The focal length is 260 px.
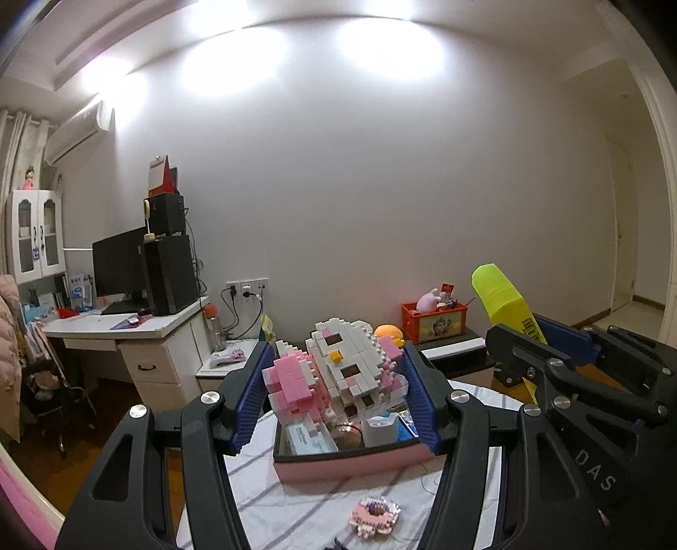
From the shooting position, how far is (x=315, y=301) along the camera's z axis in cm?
144.3

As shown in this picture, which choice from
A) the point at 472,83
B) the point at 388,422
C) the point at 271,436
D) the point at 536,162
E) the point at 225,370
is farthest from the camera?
the point at 536,162

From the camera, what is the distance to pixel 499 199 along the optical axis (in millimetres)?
1405

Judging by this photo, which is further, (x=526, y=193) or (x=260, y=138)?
(x=526, y=193)

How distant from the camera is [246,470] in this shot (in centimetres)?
29.0

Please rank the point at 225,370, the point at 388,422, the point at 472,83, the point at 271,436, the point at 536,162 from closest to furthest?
the point at 388,422
the point at 271,436
the point at 225,370
the point at 472,83
the point at 536,162

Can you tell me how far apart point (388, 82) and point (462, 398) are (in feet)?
5.671

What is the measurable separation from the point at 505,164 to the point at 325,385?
192.6 centimetres

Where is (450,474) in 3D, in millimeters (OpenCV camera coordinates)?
(28, 47, 44)

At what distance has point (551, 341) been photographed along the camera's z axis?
0.103 m

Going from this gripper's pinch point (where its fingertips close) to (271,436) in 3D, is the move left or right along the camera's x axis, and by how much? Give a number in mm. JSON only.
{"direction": "left", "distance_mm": 102}

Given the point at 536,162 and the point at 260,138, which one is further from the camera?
the point at 536,162

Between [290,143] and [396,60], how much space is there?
93.1cm

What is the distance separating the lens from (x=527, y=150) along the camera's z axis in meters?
1.349

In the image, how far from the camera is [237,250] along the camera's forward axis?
1369 millimetres

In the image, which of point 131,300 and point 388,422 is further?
point 131,300

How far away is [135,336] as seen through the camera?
0.859m

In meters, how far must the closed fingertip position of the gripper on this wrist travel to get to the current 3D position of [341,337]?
0.031

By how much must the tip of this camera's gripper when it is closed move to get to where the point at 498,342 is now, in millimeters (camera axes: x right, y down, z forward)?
(84, -2, -21)

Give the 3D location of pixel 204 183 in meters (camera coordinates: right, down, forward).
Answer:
(-0.728, -0.543, 1.290)

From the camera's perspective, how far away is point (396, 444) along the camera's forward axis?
274mm

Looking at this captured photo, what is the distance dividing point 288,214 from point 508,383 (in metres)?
1.709

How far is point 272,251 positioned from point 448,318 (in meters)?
1.011

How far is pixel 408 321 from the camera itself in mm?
1361

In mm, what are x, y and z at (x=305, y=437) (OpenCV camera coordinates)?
(-39, 231, 328)

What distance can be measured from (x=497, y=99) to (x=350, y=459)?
7.162 feet

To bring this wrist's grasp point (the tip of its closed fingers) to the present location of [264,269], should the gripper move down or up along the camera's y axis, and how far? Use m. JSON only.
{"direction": "up", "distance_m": 0.084}
